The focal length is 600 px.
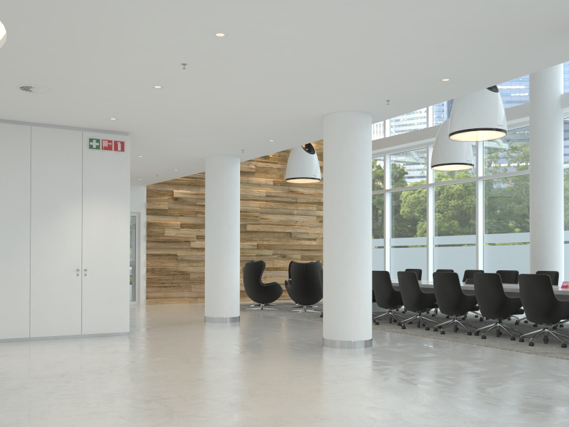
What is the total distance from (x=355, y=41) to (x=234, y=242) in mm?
6234

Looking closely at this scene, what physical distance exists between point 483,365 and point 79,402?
165 inches

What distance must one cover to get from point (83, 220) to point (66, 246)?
0.44 meters

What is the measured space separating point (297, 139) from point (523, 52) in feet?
14.9

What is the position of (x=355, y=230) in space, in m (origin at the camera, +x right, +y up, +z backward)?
(0.92, -0.22, -7.85)

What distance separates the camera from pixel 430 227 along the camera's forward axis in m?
16.0

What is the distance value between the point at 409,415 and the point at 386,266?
13.0 metres

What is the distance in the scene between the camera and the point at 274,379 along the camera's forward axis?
5.66 meters

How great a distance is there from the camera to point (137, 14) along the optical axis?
492 centimetres

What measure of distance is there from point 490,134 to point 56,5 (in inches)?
267

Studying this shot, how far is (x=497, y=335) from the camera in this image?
8776 mm

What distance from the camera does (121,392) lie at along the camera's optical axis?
509cm

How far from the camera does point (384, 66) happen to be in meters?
6.18

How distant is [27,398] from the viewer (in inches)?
192

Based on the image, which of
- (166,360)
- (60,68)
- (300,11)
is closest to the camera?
(300,11)

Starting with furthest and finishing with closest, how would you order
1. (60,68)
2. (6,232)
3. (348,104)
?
(6,232) > (348,104) > (60,68)

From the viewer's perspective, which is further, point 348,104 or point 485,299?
point 485,299

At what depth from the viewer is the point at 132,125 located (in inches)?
347

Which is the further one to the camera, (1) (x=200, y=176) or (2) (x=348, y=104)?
(1) (x=200, y=176)

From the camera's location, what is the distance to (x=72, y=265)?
8744 millimetres

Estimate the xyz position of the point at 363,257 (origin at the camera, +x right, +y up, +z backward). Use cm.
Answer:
(103, -58, -786)

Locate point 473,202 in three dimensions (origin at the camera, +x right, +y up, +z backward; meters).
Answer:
(4.69, 0.26, -15.05)
